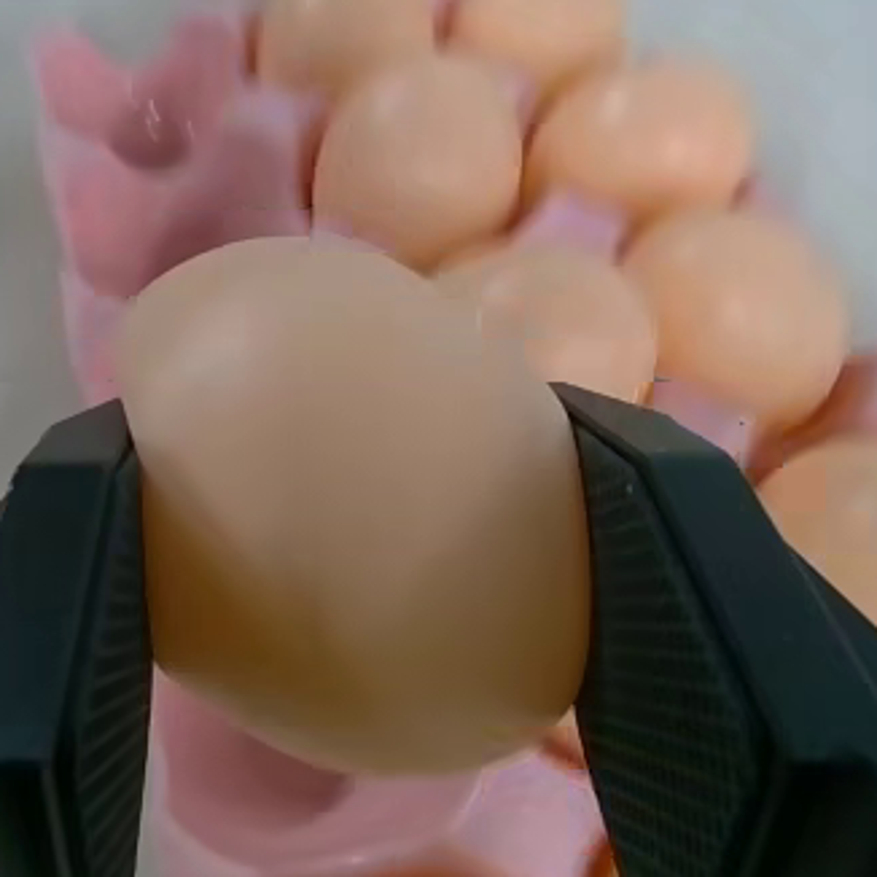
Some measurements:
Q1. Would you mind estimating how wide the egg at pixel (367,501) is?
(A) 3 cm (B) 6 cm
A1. (A) 3 cm

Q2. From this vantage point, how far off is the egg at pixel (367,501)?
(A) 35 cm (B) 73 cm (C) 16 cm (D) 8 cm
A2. (D) 8 cm

